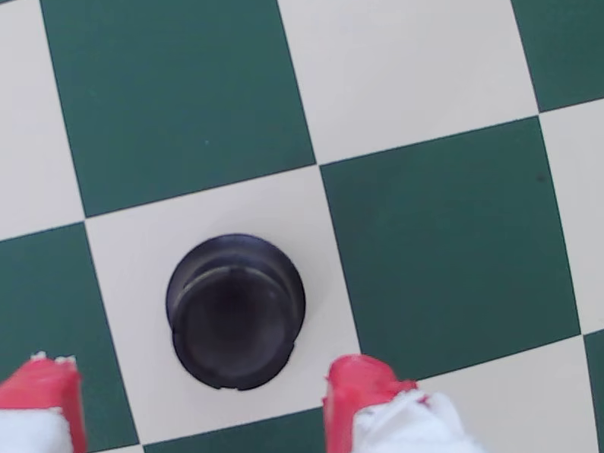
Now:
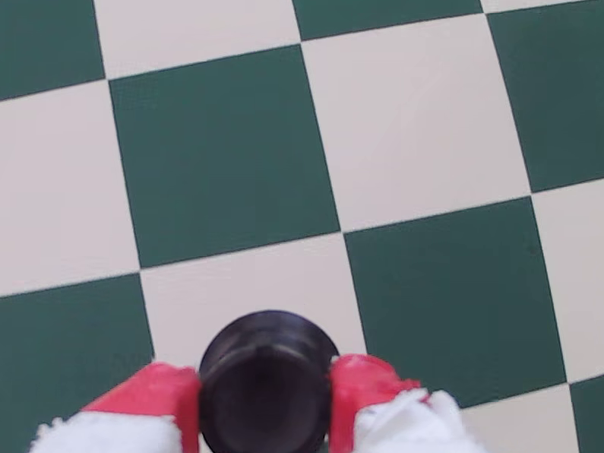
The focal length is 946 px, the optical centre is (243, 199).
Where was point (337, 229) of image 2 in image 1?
[312, 161]
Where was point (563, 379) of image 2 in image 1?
[576, 330]
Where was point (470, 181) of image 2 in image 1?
[468, 100]
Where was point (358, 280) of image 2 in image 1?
[338, 218]
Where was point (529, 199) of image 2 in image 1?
[536, 119]
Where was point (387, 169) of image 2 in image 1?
[369, 88]
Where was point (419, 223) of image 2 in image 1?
[409, 150]
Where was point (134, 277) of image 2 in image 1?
[79, 226]
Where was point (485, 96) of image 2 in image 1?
out of view
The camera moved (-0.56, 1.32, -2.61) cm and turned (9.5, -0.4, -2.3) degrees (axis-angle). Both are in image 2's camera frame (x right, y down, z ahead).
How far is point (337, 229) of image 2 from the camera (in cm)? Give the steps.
Same point in image 1: (312, 161)
Lens distortion: small
Corrected for the turn = (312, 161) rotated by (-9.5, 0.4, 2.3) degrees = (318, 321)
Disparity in y = 321 - 229 = 92 px
Pixels from centre = 321 - 199 = 122 px
Depth = (focal length * move down - pixels from centre * move ahead) / disparity = (946 * 1.32 - 122 * (-2.61)) / 92 = (1248.72 - (-318.42)) / 92 = 1567.14 / 92 = 17.0 cm
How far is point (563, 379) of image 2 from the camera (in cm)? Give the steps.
Same point in image 1: (576, 330)
Lens distortion: too large to triangulate
Depth: about 16.6 cm
